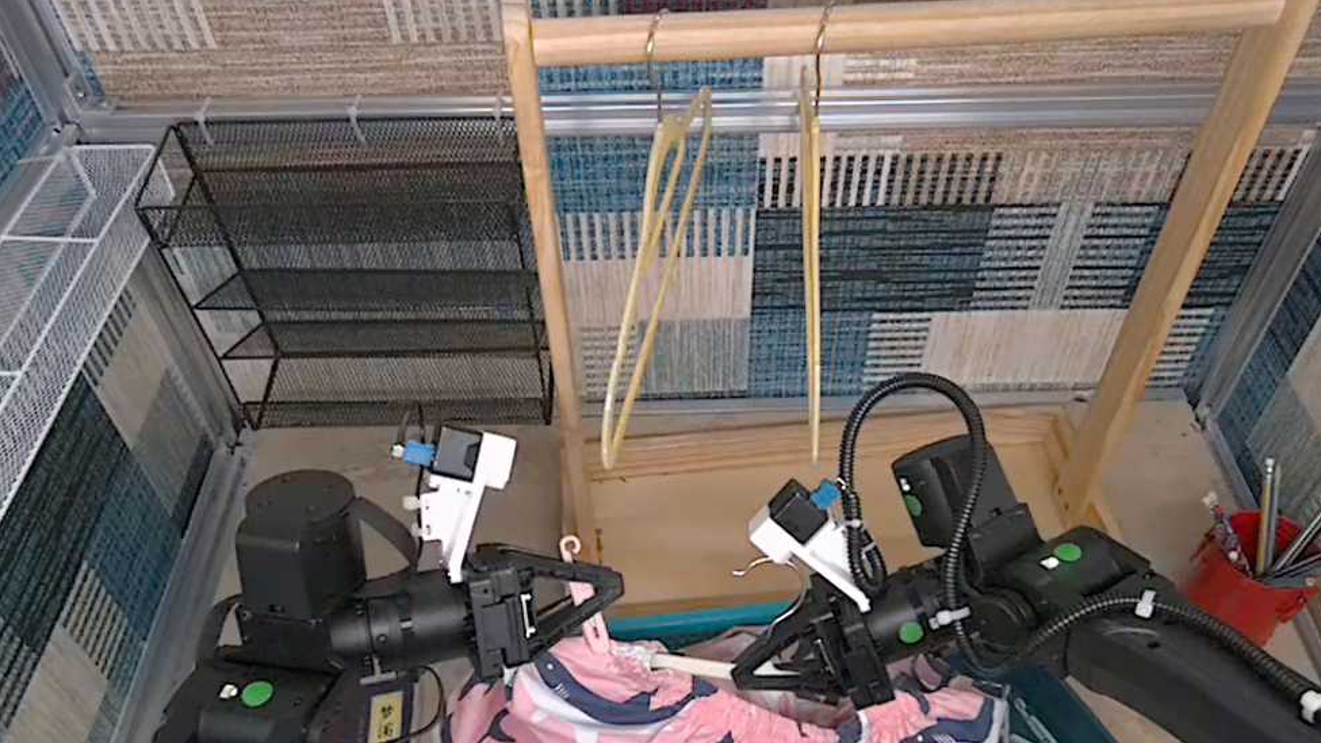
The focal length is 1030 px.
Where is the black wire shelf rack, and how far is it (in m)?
(344, 272), 1.116 m
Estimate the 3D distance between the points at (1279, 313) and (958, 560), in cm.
74.8
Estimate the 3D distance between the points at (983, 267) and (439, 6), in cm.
62.2
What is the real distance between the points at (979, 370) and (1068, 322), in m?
0.114
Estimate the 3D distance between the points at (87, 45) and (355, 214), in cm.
26.6
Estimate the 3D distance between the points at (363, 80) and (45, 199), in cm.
29.1
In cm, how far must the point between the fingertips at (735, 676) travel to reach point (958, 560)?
18.5
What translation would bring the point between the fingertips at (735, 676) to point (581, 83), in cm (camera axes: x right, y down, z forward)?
-13.1, -51.4, 23.3
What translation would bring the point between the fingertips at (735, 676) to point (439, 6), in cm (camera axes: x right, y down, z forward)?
-24.8, -55.2, 16.4
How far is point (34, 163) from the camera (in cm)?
90.1
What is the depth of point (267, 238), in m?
1.087
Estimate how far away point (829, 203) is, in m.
1.072
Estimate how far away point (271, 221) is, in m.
1.067
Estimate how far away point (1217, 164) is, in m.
0.769
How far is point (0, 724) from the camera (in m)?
0.852
